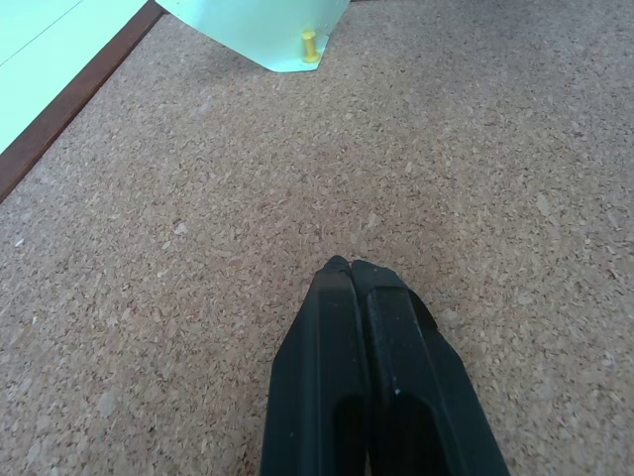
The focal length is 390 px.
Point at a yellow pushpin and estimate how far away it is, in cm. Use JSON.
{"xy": [311, 57], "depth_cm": 17.5}
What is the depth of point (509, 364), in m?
0.088
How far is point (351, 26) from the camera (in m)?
0.193
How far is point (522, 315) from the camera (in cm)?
9.5
